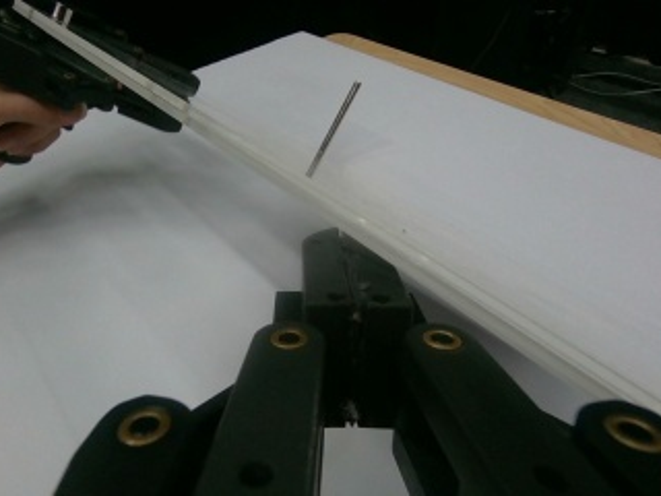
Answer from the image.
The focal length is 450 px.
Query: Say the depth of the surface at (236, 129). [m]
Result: 0.430
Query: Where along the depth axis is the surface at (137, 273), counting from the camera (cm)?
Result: 29.6
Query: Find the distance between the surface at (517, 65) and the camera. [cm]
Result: 158.4
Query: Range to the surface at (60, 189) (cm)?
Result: 36.7
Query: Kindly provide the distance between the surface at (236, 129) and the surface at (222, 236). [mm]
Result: 154
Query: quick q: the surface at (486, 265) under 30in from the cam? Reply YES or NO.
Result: YES.
